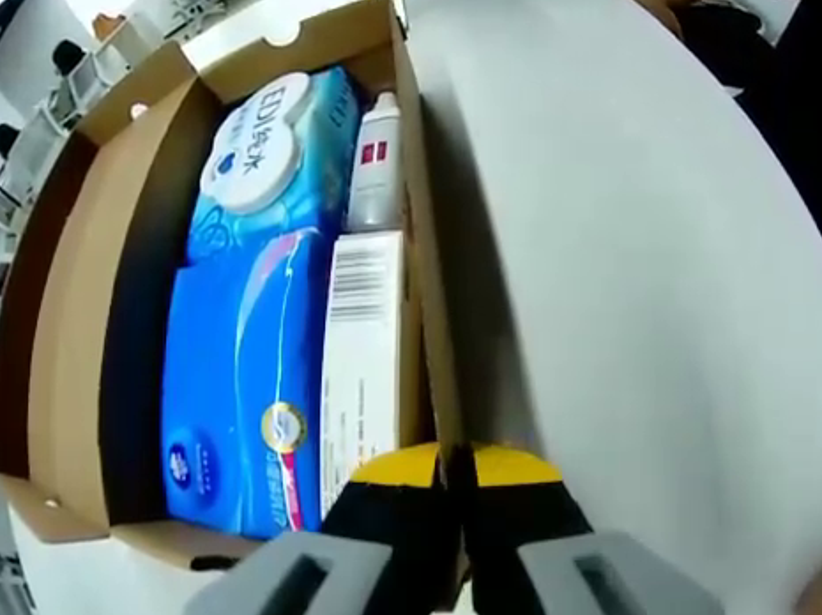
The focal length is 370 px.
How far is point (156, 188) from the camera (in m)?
0.172
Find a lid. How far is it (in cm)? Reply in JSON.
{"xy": [253, 163], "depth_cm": 18.3}
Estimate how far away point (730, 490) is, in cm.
12.6
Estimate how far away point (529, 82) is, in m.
0.253
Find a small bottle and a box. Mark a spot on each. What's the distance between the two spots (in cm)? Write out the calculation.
Small bottle: at (375, 181), depth ≈ 19.8 cm
Box: at (368, 410), depth ≈ 11.4 cm
Gap across the image ≈ 9.8 cm
Depth gap = 19.8 - 11.4 = 8.4 cm
Straight-line distance = √(gap across the image² + depth gap²) = √(9.8² + 8.4²) = 12.9 cm
